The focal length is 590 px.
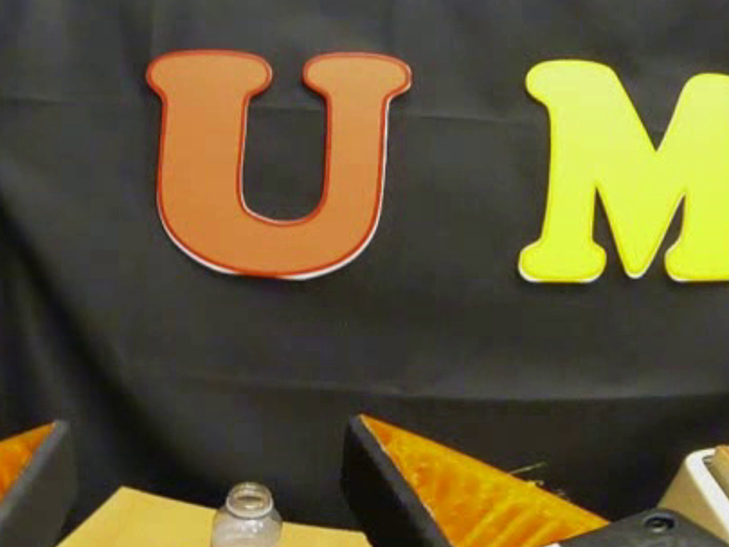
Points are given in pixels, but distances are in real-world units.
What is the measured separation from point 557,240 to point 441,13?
324 mm

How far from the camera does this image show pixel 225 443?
2.303 ft

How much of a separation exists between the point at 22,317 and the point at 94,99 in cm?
35.1

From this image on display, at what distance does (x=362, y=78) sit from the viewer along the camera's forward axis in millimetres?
610

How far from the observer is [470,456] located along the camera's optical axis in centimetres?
70.4

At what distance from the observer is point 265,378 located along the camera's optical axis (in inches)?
26.96

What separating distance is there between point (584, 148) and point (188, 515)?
0.698 metres

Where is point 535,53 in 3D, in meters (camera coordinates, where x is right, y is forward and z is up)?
(0.211, 0.605, 0.276)

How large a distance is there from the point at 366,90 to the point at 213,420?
491 mm

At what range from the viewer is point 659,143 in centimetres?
62.3

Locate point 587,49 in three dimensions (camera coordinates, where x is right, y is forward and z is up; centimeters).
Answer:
(28.0, 60.2, 28.2)

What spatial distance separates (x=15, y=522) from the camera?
0.092 metres

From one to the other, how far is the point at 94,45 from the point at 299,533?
0.741 m

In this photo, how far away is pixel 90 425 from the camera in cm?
72.1

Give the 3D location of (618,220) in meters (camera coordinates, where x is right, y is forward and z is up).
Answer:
(0.308, 0.644, 0.059)

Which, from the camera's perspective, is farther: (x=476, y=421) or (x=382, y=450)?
(x=476, y=421)

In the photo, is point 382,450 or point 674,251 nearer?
point 382,450

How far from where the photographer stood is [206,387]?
0.687 metres

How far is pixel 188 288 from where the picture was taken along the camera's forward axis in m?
0.662

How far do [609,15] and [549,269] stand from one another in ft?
1.150
